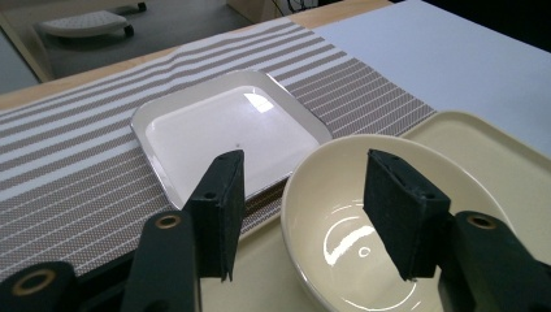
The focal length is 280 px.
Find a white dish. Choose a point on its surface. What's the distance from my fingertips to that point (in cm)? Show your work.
Where the fingertips would meet: pixel (300, 174), depth ≈ 11.4 cm
White dish: pixel (234, 113), depth ≈ 29.5 cm
Ahead = object depth - fingertip depth = 29.5 - 11.4 = 18.1 cm
Right of the fingertips ≈ -5.3 cm
Down from the fingertips ≈ -5.2 cm
Total distance = √(ahead² + right² + down²) = √(18.1² + (-5.3)² + (-5.2)²) = 19.6 cm
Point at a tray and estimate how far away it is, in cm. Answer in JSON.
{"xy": [264, 289], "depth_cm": 18.3}
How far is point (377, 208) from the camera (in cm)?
9.4
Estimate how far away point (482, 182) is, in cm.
24.6
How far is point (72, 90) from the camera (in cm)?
33.0
